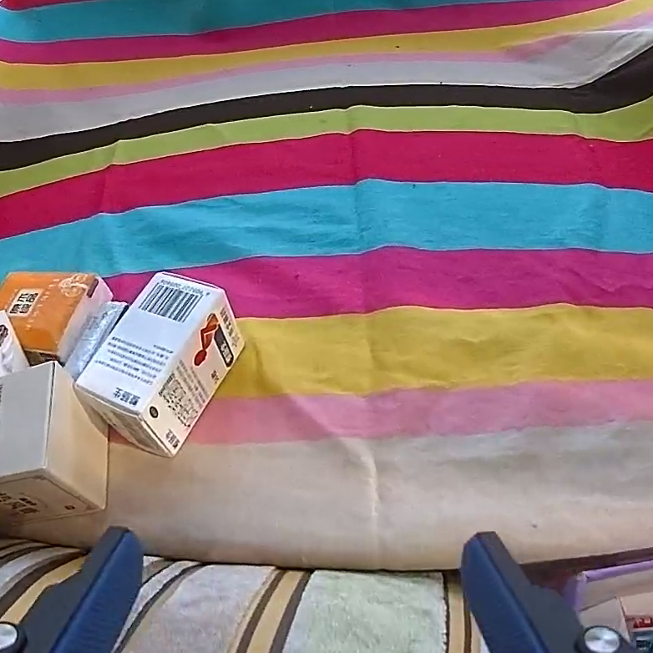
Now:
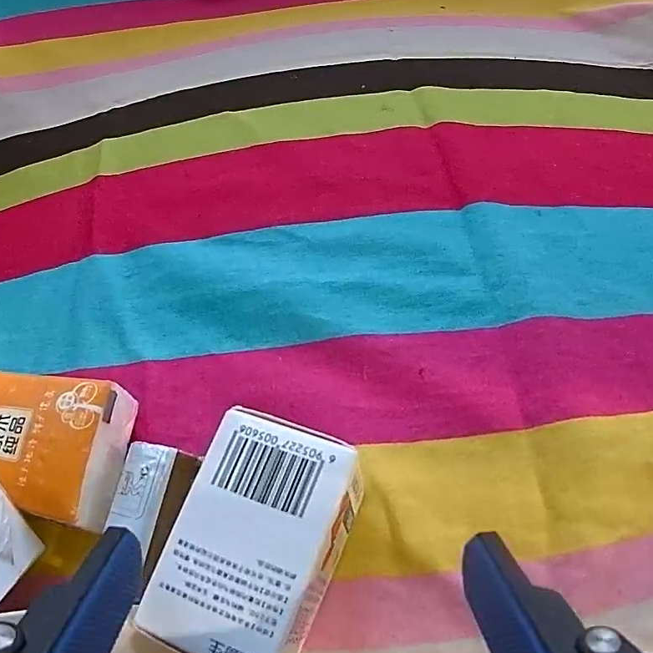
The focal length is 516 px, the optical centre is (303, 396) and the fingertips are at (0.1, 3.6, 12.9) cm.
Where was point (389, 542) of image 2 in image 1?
[254, 375]
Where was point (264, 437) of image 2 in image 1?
[173, 285]
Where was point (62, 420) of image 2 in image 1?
[61, 292]
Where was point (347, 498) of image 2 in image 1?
[216, 322]
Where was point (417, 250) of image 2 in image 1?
[315, 208]
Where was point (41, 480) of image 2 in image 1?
[40, 326]
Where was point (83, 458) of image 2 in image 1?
[70, 312]
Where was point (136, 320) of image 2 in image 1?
[121, 251]
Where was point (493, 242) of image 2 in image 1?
[369, 203]
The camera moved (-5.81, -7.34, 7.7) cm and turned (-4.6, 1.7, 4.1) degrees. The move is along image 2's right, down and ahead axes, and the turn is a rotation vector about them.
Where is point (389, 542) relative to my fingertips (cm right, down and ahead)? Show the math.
Same point in image 1: (254, 375)
Lens distortion: small
Without the rotation = (254, 375) rotated by (4.6, -1.7, -4.1) degrees = (235, 337)
Disparity in y = 337 − 542 = -205 px
Pixels from centre = 337 − 396 = -59 px
Depth = (focal length × move down − pixels from centre × move ahead) / disparity = (516 × (-7.34) − (-59) × 7.7) / (-205) = (-3787.44 − (-454.3)) / (-205) = -3333.14 / (-205) = 16.3 cm
Right of the camera ≈ 2.8 cm
Down from the camera ≈ 4.8 cm
From the fingertips = (right, down, depth) − fingertips = (2.8, 4.8, 16.3) − (0.1, 3.6, 12.9) = (2.7, 1.2, 3.4) cm
If I closed now, would that point be between the fingertips? no
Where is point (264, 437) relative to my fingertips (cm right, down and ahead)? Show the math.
Same point in image 1: (173, 285)
Lens distortion: small
Without the rotation = (173, 285) rotated by (4.6, -1.7, -4.1) degrees = (144, 250)
Disparity in y = 250 − 437 = -187 px
Pixels from centre = 250 − 396 = -146 px
Depth = (focal length × move down − pixels from centre × move ahead) / disparity = (516 × (-7.34) − (-146) × 7.7) / (-187) = (-3787.44 − (-1124.2)) / (-187) = -2663.24 / (-187) = 14.2 cm
Right of the camera = (x − centre x) × depth / focal length = (264 − 303) × 14.2 / 516 = -1.1 cm
Down from the camera = (y − centre y) × depth / focal length = (437 − 396) × 14.2 / 516 = 1.1 cm
From the fingertips = (right, down, depth) − fingertips = (-1.1, 1.1, 14.2) − (0.1, 3.6, 12.9) = (-1.2, -2.5, 1.3) cm
If I closed now, would that point be between the fingertips? no
